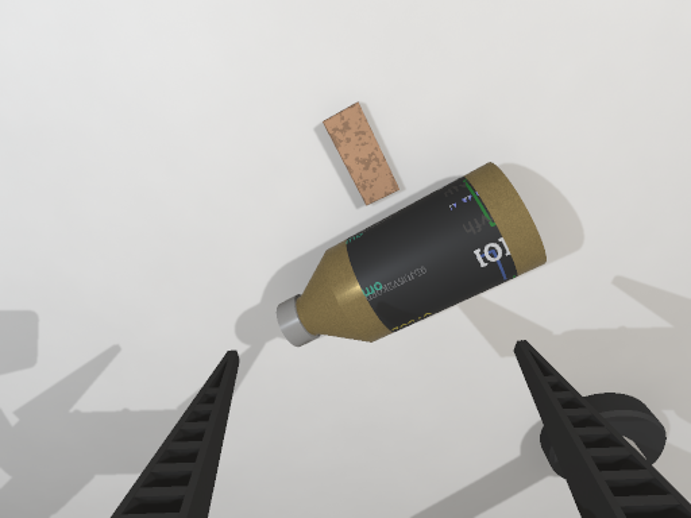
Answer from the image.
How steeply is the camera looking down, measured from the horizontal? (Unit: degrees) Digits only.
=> 63
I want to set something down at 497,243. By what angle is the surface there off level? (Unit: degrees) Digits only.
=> 11
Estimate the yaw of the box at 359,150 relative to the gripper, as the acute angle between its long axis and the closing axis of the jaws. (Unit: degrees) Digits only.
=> 64
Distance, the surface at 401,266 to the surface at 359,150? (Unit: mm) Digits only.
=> 72
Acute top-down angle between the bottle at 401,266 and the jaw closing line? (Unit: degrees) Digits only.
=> 29
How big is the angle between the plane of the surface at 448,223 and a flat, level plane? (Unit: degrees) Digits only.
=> 47
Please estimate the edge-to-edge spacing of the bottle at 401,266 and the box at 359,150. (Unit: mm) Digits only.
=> 12
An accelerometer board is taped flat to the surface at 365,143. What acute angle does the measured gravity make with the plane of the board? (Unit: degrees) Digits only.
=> 90
